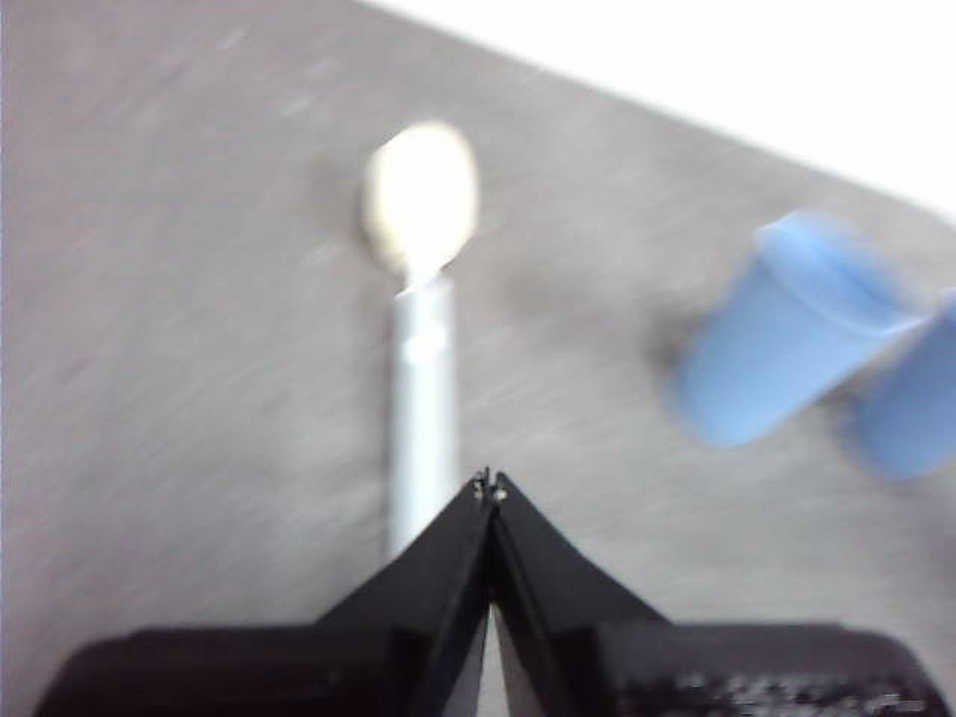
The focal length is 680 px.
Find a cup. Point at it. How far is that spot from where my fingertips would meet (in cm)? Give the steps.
Where the fingertips would meet: pixel (489, 496), depth: about 13.3 cm
Cup: pixel (814, 305), depth: about 31.3 cm
Forward = object depth - fingertip depth = 31.3 - 13.3 = 18.0 cm
Right of the fingertips: about 14.9 cm
Down from the fingertips: about -5.2 cm
Straight-line distance = sqrt(forward^2 + right^2 + down^2) = sqrt(18.0^2 + 14.9^2 + (-5.2)^2) = 23.9 cm
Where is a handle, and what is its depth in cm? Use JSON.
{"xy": [426, 478], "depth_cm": 28.0}
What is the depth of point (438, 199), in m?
0.357
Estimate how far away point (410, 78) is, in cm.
57.4
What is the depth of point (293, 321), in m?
0.314
